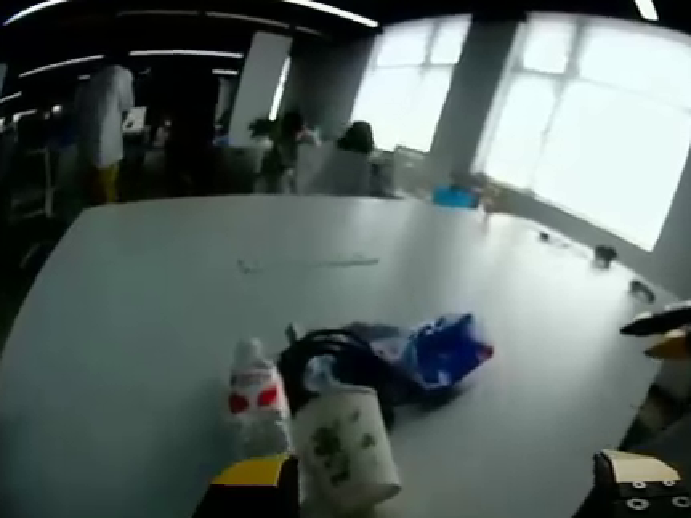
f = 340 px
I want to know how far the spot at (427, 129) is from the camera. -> Its depth is about 3400mm.
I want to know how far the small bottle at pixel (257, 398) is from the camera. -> Its depth is about 252mm.
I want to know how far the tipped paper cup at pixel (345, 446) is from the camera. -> Its depth is about 214mm.
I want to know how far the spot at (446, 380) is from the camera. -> Its depth is about 351mm.
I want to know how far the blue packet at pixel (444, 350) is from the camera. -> Its depth is about 390mm.
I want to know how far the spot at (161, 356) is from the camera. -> Its depth is about 352mm.
